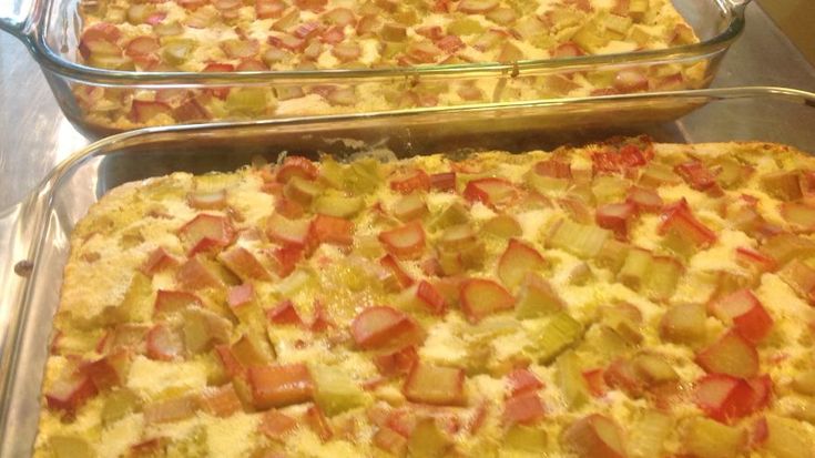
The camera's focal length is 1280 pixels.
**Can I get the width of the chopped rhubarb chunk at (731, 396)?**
1.3 centimetres.

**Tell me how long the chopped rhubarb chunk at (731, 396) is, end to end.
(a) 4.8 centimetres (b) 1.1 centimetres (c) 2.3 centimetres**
c

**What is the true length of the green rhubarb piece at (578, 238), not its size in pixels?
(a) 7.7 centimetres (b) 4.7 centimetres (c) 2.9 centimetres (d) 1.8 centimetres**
d

